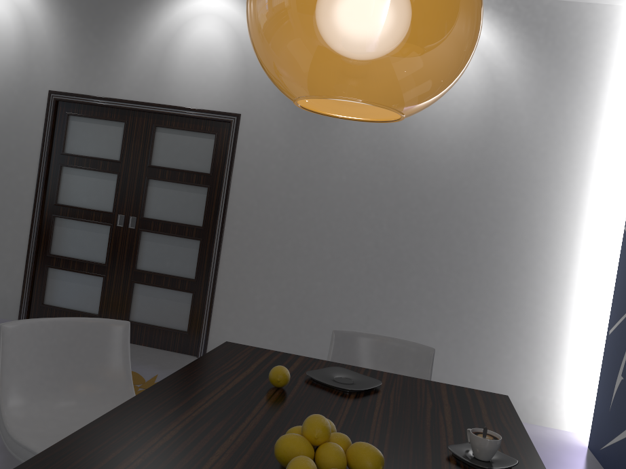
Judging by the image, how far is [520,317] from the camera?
4596 millimetres

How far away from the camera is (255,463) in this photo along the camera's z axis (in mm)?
1360

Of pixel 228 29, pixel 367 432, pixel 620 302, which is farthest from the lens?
pixel 228 29

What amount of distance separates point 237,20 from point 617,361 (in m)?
3.81

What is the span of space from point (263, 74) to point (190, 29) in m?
0.74

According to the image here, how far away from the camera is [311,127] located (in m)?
4.86

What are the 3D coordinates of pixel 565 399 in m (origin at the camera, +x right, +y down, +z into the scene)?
(1.90, 1.24, 4.55)

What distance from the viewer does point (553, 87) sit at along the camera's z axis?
4.53 m

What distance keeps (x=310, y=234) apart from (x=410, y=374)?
2.15 metres

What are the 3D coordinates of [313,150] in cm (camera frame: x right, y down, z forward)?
(0, -68, 486)

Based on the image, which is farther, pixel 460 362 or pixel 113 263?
pixel 113 263

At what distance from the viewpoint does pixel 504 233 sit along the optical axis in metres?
4.61

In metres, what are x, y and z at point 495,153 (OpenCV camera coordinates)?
(1.40, -0.62, 4.61)

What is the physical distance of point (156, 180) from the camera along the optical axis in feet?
16.9

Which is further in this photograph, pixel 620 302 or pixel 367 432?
pixel 620 302

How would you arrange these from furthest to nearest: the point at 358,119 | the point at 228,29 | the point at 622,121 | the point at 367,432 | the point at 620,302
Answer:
the point at 228,29
the point at 622,121
the point at 620,302
the point at 367,432
the point at 358,119

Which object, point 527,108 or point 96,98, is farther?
point 96,98

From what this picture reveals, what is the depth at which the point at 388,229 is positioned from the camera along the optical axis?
15.6 ft

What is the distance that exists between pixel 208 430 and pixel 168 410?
156 millimetres

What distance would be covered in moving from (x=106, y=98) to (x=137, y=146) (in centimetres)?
50

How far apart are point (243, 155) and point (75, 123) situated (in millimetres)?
1572

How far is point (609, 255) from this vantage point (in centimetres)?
448

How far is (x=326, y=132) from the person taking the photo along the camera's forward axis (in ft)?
15.9
